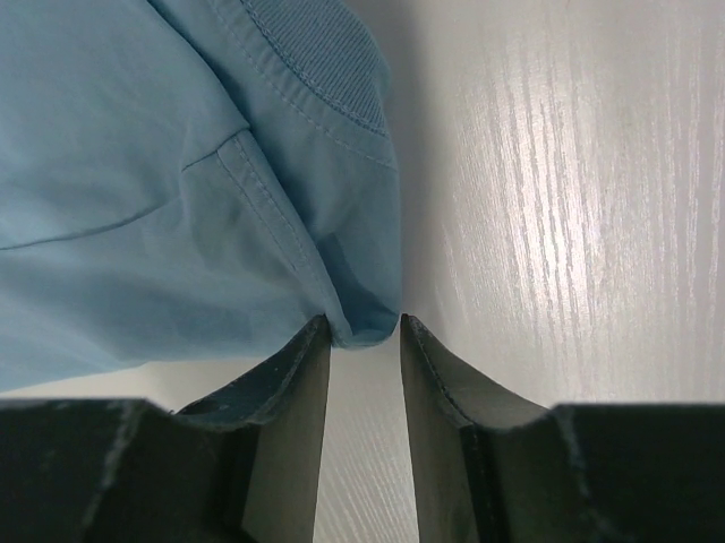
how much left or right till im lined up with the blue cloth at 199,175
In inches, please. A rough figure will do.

left 2 inches

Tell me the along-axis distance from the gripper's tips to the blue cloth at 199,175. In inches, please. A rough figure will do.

approximately 1 inch

